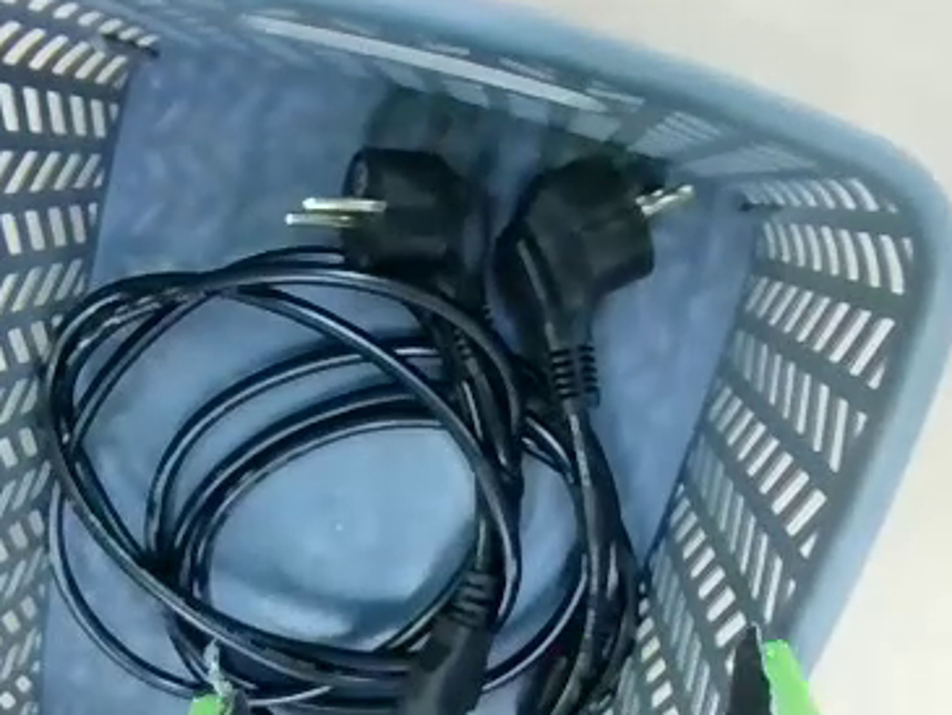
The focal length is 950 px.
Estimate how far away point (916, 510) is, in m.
0.275
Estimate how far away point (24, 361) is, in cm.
27.9
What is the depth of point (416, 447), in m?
0.301
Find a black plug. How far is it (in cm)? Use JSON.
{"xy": [572, 243], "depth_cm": 23.6}
